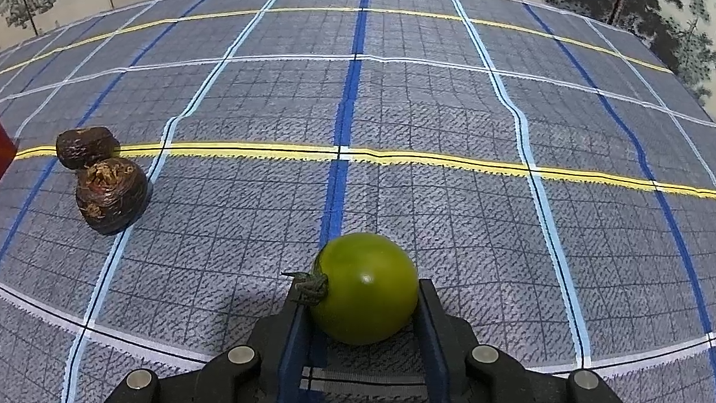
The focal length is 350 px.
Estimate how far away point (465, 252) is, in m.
0.140
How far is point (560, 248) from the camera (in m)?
0.141
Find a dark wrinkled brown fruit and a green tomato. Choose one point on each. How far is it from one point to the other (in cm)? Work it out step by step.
Dark wrinkled brown fruit: at (110, 192), depth: about 13.1 cm
Green tomato: at (365, 299), depth: about 9.7 cm
Offset across the image: about 12.1 cm
Depth offset = 13.1 - 9.7 = 3.4 cm
Distance = sqrt(offset across the image^2 + depth offset^2) = sqrt(12.1^2 + 3.4^2) = 12.6 cm
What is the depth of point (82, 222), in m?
0.145
